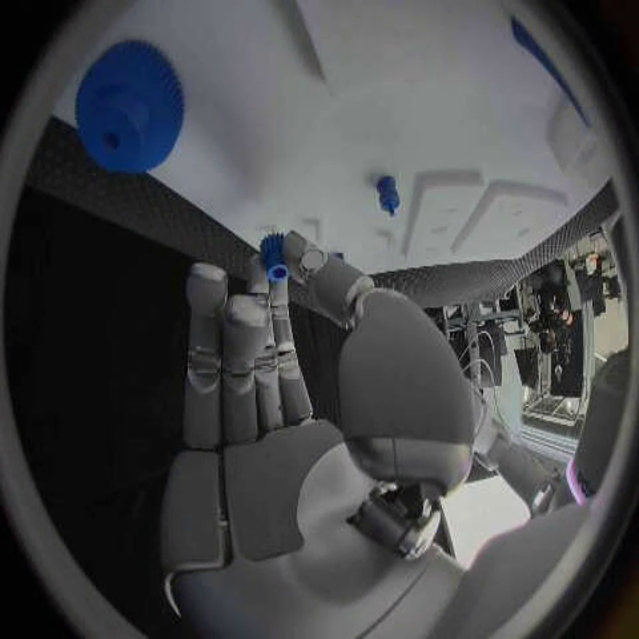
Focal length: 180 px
### Give the depth of point <374, 273> relative to the camera. (in metres) Use a full sentence.
Seen from the camera, point <374, 273> lies at a depth of 0.278 metres.

### depth from camera for point <358, 183>
(in metres) Use a full sentence.
Point <358, 183> has a depth from the camera of 0.111 metres.

### Is it point <273, 173> or point <229, 147> that's farther from the camera? Use a full sentence.
Of point <273, 173> and point <229, 147>, the one farther from the camera is point <273, 173>.

### Checking: how far is point <217, 156> from my camera right now in metres? Use a full sentence.
The range from the camera to point <217, 156> is 0.081 metres.

### Let me know the depth of point <256, 245>. (in metres) Use a full sentence.
The distance between the camera and point <256, 245> comes out to 0.179 metres.

### Tell me the distance between the camera and point <380, 161>. (in metres) Use a full sentence.
The distance between the camera and point <380, 161> comes out to 0.092 metres.

